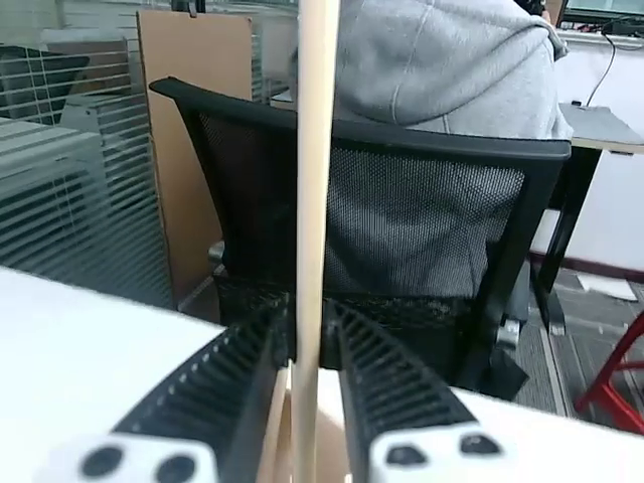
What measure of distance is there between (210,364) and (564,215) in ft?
6.328

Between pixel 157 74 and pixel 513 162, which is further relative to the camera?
pixel 157 74

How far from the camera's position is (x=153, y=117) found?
830 mm

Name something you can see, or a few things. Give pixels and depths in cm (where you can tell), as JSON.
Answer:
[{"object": "brown board", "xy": [207, 60], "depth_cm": 95.8}, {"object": "black mesh office chair", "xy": [422, 211]}]

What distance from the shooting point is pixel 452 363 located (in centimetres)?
65.9

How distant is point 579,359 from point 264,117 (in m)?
1.478

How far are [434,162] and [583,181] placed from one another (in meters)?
1.475

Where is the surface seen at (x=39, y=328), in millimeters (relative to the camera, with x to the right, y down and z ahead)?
(-265, 90, 439)

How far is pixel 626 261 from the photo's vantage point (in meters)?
1.936

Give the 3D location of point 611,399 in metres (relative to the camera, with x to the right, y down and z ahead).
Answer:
(0.796, 0.446, 1.234)

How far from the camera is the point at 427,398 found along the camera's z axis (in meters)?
0.089

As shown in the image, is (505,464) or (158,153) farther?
(158,153)

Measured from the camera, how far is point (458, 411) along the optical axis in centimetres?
8.5

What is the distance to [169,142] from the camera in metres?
0.877

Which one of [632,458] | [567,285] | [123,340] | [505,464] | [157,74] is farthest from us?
[567,285]

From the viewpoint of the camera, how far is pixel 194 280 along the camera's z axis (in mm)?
1033

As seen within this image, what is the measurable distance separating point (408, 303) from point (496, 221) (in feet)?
0.543

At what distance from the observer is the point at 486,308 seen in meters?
0.574
